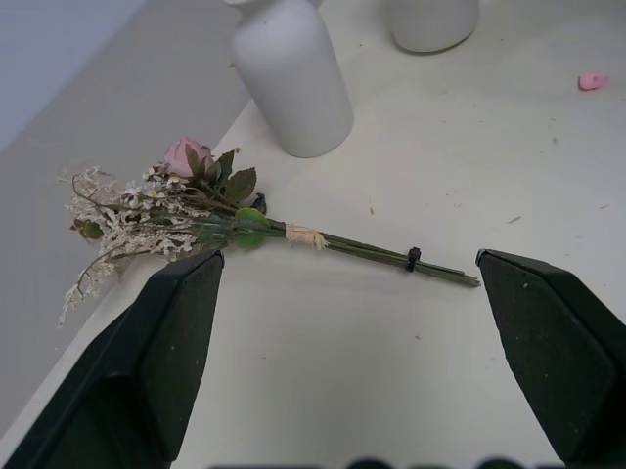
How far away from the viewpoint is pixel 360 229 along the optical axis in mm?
297

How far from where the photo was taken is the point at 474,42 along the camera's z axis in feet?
1.17

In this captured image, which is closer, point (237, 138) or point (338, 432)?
point (338, 432)

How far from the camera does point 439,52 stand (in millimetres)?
367

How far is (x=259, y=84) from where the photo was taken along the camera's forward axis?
0.29 metres

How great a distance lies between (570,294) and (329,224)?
24.2 centimetres

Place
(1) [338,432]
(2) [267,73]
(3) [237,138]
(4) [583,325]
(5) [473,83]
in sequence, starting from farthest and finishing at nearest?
(3) [237,138] > (5) [473,83] > (2) [267,73] > (1) [338,432] > (4) [583,325]

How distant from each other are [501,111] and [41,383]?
0.44 metres

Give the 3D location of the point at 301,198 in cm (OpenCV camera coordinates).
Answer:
(-1.0, -3.2, 33.2)

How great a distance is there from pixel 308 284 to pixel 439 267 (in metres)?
0.09

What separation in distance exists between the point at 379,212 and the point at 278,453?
179mm

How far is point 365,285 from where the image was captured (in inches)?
10.71

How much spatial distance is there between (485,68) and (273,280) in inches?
10.19

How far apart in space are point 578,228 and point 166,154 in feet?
0.97

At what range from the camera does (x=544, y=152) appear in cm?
27.5

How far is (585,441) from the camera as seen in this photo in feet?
0.21

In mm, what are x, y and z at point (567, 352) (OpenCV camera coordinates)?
(45, 21, 68)

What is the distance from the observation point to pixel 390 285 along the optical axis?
0.27 meters

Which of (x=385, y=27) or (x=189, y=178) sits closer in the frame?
(x=189, y=178)

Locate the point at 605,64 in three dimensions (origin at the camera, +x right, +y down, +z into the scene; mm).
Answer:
(225, -132, 295)

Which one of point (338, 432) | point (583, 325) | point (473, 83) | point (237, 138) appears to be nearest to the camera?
point (583, 325)

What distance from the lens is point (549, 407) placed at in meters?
0.07
